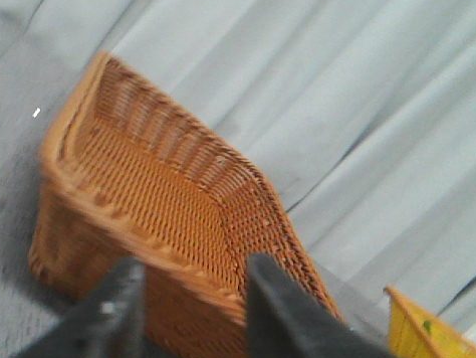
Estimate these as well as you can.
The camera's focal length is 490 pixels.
Input: does the gripper need to shift left to line up with the brown basket @ (143, 182)
Output: yes
Input: How far is the brown basket @ (143, 182) beyond where the jaws currently end, along the gripper axis? I need it in metres.
Output: Moving straight along its axis, the tool tip reaches the level of the brown basket @ (143, 182) after 0.335 m.
